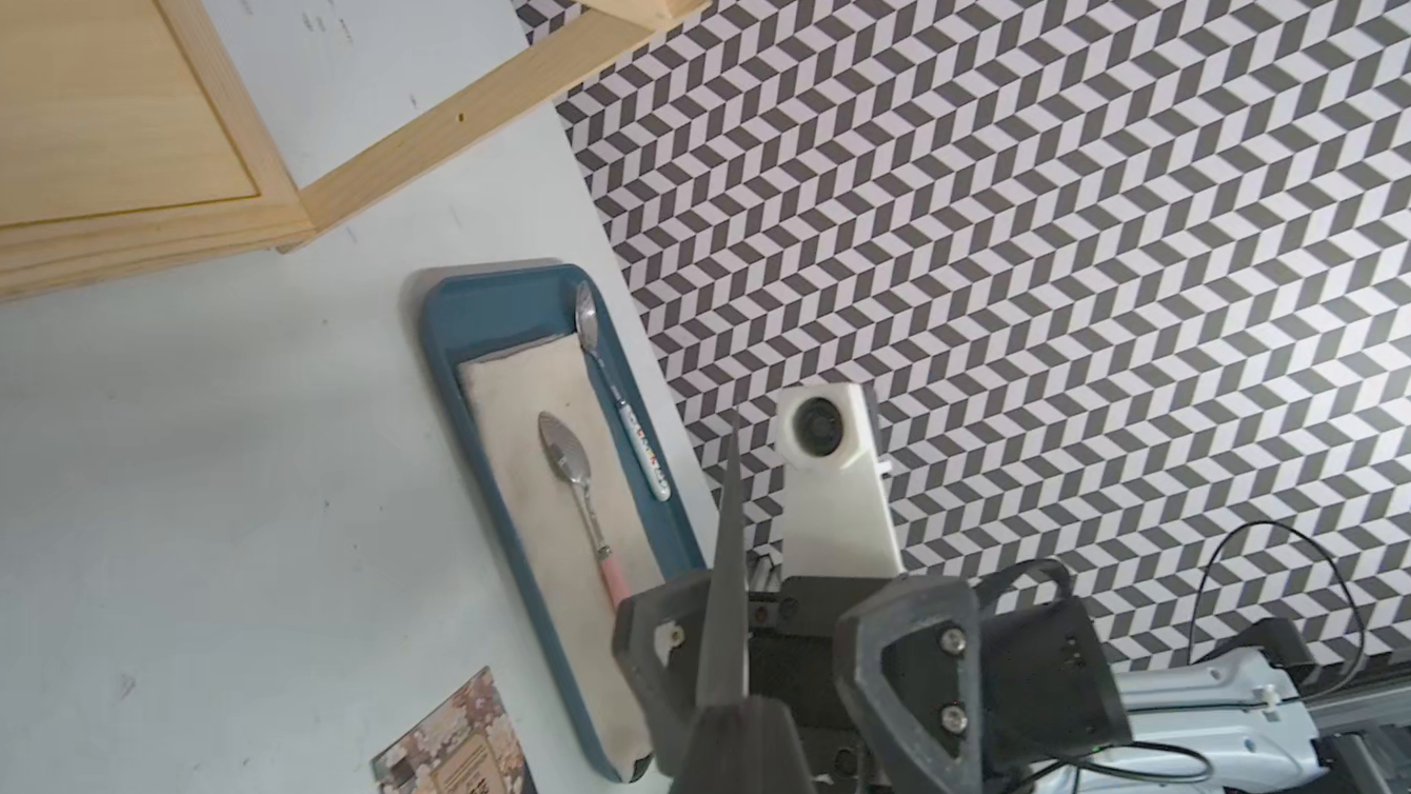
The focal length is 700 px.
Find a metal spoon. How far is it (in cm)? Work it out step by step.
Position in the image: (588, 305)
Endpoints: (576, 292), (659, 499)
Apparent size = √((659 - 576)² + (499 - 292)²) = 223 px
Physical size ≈ 18.1 cm
Distance = focal length × physical size / apparent size = 700 × 18.1 / 223 = 56.8 cm
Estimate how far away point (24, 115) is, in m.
0.241
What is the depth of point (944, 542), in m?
0.724
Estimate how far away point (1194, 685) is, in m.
0.423
